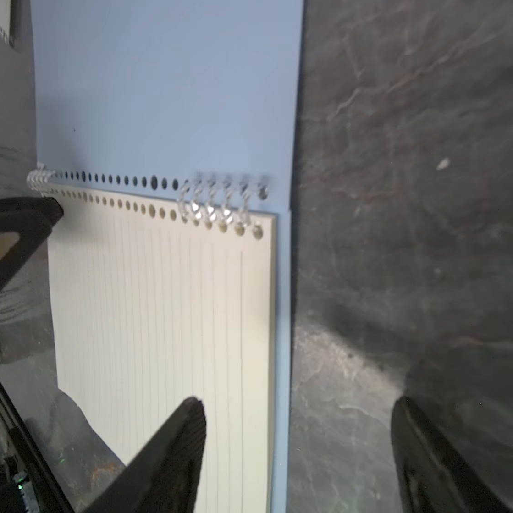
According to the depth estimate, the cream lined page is 164 mm from the camera.
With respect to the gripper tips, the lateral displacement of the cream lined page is 74 mm left.
